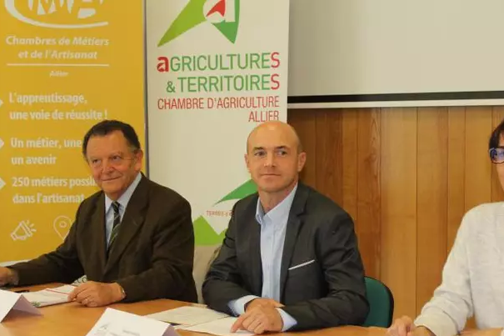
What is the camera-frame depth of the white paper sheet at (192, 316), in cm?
271.3
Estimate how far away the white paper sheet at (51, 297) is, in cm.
303.7
